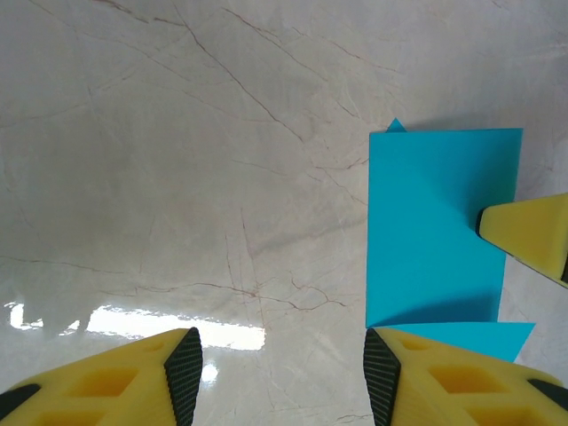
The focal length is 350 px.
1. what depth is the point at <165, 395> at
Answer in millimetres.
68 mm
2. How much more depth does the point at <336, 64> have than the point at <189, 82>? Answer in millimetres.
27 mm
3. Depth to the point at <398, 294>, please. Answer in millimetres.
188 mm
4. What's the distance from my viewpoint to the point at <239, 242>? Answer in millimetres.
139 mm
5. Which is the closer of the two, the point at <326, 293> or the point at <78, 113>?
the point at <78, 113>
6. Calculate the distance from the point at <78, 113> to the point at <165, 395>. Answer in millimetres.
85 mm
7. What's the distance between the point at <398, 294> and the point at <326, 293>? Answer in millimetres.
48 mm
